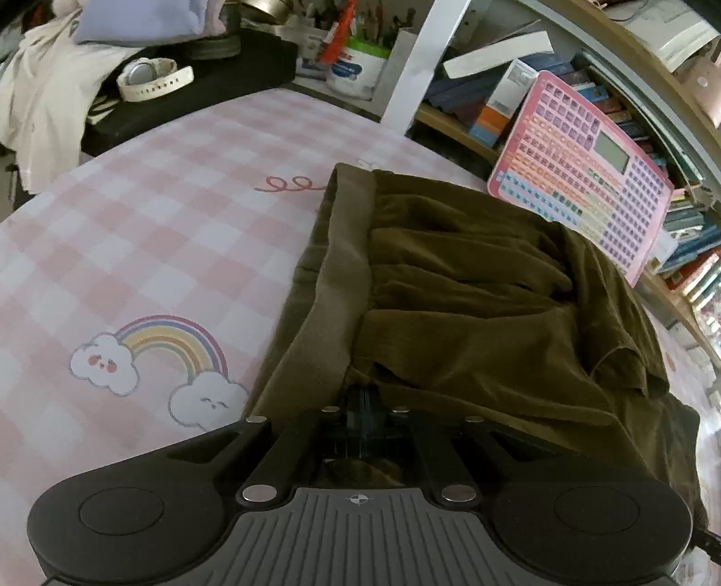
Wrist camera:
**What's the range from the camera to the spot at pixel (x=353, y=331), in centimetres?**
~16.9 cm

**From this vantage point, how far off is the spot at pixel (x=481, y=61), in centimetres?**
~34.3 cm

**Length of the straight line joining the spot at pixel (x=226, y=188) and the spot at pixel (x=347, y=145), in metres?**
~0.175 m

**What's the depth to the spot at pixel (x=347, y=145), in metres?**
~0.365 m

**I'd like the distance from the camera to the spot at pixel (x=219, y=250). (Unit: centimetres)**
~20.0 cm

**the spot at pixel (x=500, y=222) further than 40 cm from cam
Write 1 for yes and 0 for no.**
0

